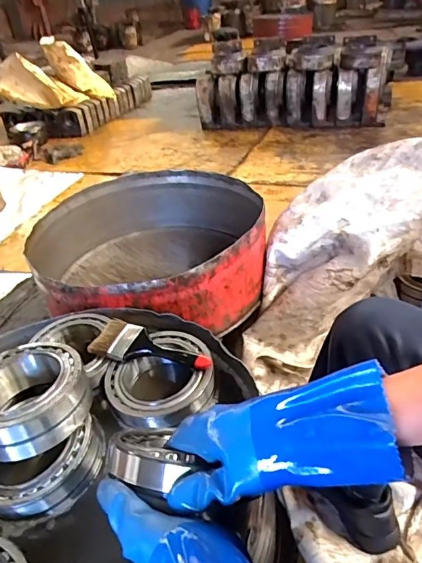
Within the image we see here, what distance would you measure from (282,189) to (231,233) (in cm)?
81.3

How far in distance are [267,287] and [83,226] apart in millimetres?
570

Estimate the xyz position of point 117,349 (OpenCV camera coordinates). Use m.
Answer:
(-0.147, 0.107, 0.684)

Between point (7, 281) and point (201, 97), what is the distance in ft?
5.486

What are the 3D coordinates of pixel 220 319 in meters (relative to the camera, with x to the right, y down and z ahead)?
(0.021, 0.080, 0.932)

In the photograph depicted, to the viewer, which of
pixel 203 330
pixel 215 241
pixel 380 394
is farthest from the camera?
pixel 215 241

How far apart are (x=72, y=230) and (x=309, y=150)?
1.606m

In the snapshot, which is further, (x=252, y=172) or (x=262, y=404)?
(x=252, y=172)

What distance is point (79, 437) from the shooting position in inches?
22.71

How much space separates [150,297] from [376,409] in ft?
1.860

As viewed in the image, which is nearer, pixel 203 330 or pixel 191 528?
pixel 191 528

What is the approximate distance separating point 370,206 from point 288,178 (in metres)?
1.175

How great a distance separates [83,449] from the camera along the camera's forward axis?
56.6 centimetres

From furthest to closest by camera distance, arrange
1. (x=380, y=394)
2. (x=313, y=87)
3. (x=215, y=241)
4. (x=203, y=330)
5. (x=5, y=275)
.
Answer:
(x=313, y=87)
(x=5, y=275)
(x=215, y=241)
(x=203, y=330)
(x=380, y=394)

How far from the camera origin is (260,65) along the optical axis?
2573 mm

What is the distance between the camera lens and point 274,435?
35.1 centimetres

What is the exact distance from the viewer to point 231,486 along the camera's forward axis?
0.354 meters

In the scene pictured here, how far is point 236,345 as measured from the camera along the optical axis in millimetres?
1064

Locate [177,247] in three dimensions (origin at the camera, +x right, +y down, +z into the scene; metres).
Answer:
(-0.097, -0.097, 1.262)

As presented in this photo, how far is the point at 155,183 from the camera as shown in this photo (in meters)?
1.275

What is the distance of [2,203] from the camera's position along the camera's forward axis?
2.054 metres

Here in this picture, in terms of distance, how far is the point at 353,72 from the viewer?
2554 mm

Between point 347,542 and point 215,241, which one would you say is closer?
point 347,542
